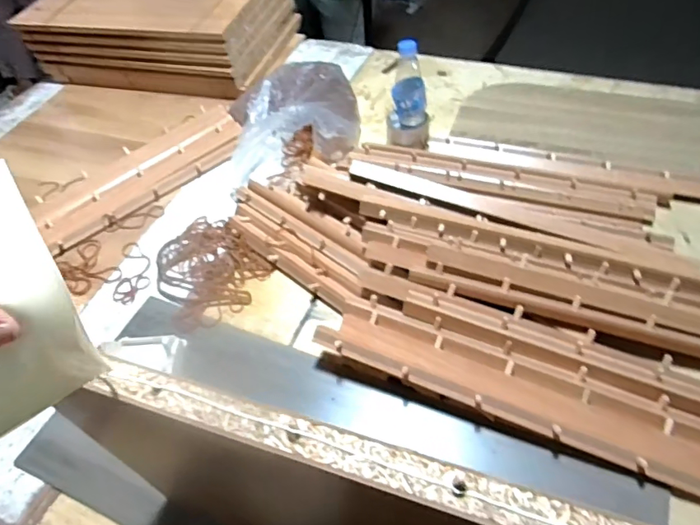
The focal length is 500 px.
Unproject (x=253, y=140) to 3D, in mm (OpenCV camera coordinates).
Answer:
(-191, -242, 979)

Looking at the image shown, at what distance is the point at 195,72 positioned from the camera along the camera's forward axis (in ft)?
3.83

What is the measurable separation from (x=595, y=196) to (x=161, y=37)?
0.98 meters

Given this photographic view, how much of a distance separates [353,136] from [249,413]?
2.586ft

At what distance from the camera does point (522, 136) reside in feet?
3.29

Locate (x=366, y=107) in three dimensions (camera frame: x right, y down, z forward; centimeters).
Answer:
(3.7, -35.4, 112.9)

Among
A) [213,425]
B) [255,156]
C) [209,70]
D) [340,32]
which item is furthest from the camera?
[340,32]

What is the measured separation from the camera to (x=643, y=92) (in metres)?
1.09

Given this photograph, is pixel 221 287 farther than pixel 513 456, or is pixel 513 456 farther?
pixel 221 287

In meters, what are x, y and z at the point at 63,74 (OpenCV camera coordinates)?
(-0.739, -0.486, 1.279)

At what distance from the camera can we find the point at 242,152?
0.99 meters

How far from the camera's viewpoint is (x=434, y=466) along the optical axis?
269 mm

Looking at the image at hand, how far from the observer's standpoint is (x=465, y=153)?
0.97 m

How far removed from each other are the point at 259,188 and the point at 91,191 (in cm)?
35.1

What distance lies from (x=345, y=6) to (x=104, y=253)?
2118 millimetres

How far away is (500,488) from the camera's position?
0.850 feet

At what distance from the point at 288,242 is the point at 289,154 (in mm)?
264

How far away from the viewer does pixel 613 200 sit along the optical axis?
83.0 cm

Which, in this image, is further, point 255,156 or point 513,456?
point 255,156

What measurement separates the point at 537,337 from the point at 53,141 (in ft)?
3.83

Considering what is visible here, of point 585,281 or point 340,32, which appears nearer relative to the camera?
point 585,281

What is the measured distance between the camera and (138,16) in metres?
1.19

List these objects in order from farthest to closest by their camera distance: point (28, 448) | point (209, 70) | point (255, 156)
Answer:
1. point (209, 70)
2. point (255, 156)
3. point (28, 448)
